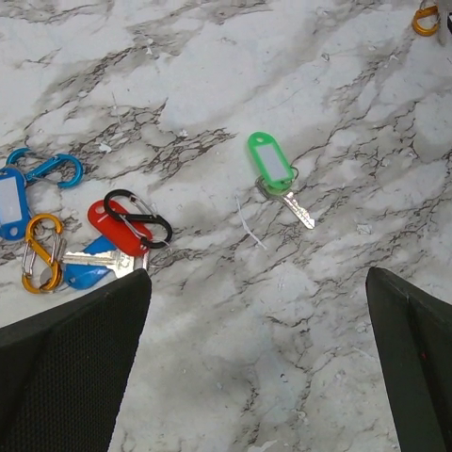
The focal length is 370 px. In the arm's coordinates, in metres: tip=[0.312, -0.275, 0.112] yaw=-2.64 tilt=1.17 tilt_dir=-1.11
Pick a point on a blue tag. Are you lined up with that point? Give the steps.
Blue tag: at (6, 185)
Going straight down, the gripper lands at: (249, 302)
Error right in the picture ≈ -0.161 m
Error up in the picture ≈ 0.073 m
Picture right, in the arm's axes = (cos(yaw), sin(yaw)) = (cos(-2.64), sin(-2.64)) = (-0.877, -0.481)
Picture up, in the arm's axes = (-sin(yaw), cos(yaw)) = (0.481, -0.877)
Move = error right · picture right + error up · picture up = -0.161 · (-0.877, -0.481) + 0.073 · (0.481, -0.877) = (0.176, 0.013) m
Goal = tip + move = (0.312, -0.275) + (0.176, 0.013) = (0.488, -0.262) m
Distance to move = √(0.176² + 0.013²) = 0.176 m
Lined up (within 0.02 m)? 0.176 ≥ 0.02, so no
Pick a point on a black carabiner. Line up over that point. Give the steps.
Black carabiner: at (151, 217)
Going straight down, the gripper lands at: (249, 302)
Error right in the picture ≈ -0.067 m
Error up in the picture ≈ 0.055 m
Picture right, in the arm's axes = (cos(yaw), sin(yaw)) = (cos(-2.64), sin(-2.64)) = (-0.877, -0.481)
Picture up, in the arm's axes = (-sin(yaw), cos(yaw)) = (0.481, -0.877)
Move = error right · picture right + error up · picture up = -0.067 · (-0.877, -0.481) + 0.055 · (0.481, -0.877) = (0.085, -0.016) m
Goal = tip + move = (0.312, -0.275) + (0.085, -0.016) = (0.397, -0.291) m
Distance to move = √(0.085² + (-0.016)²) = 0.086 m
Lined up before moving (within 0.02 m)? 0.086 ≥ 0.02, so no
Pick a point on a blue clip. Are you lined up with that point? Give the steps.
Blue clip: at (60, 159)
Going straight down, the gripper lands at: (249, 302)
Error right in the picture ≈ -0.128 m
Error up in the picture ≈ 0.093 m
Picture right, in the arm's axes = (cos(yaw), sin(yaw)) = (cos(-2.64), sin(-2.64)) = (-0.877, -0.481)
Picture up, in the arm's axes = (-sin(yaw), cos(yaw)) = (0.481, -0.877)
Move = error right · picture right + error up · picture up = -0.128 · (-0.877, -0.481) + 0.093 · (0.481, -0.877) = (0.157, -0.020) m
Goal = tip + move = (0.312, -0.275) + (0.157, -0.020) = (0.469, -0.295) m
Distance to move = √(0.157² + (-0.020)²) = 0.158 m
Lined up (within 0.02 m)? 0.158 ≥ 0.02, so no
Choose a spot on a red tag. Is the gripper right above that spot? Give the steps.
Red tag: at (115, 231)
Going straight down, the gripper lands at: (249, 302)
Error right in the picture ≈ -0.088 m
Error up in the picture ≈ 0.044 m
Picture right, in the arm's axes = (cos(yaw), sin(yaw)) = (cos(-2.64), sin(-2.64)) = (-0.877, -0.481)
Picture up, in the arm's axes = (-sin(yaw), cos(yaw)) = (0.481, -0.877)
Move = error right · picture right + error up · picture up = -0.088 · (-0.877, -0.481) + 0.044 · (0.481, -0.877) = (0.098, 0.004) m
Goal = tip + move = (0.312, -0.275) + (0.098, 0.004) = (0.410, -0.271) m
Distance to move = √(0.098² + 0.004²) = 0.098 m
Lined up (within 0.02 m)? 0.098 ≥ 0.02, so no
